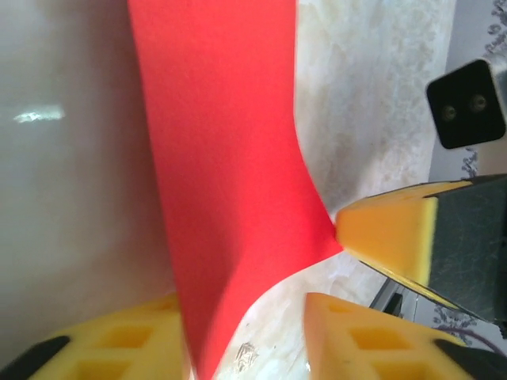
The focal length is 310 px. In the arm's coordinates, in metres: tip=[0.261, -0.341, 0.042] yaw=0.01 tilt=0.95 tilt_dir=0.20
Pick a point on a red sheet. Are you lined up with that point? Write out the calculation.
Red sheet: at (249, 223)
Going straight down, the gripper lands at: (193, 279)
Gap right in the image ≈ 0.031 m
Gap up in the image ≈ 0.011 m
Image right, in the arm's axes = (cos(yaw), sin(yaw)) = (cos(0.01), sin(0.01)) = (1.000, 0.010)
Image up, in the arm's axes = (-sin(yaw), cos(yaw)) = (-0.010, 1.000)
Move = gap right × image right + gap up × image up = 0.031 × (1.000, 0.010) + 0.011 × (-0.010, 1.000) = (0.031, 0.011) m
New position = tip + move = (0.261, -0.341) + (0.031, 0.011) = (0.292, -0.330) m
Length of the move = √(0.031² + 0.011²) = 0.033 m
Lined up (within 0.02 m)? 0.033 ≥ 0.02, so no
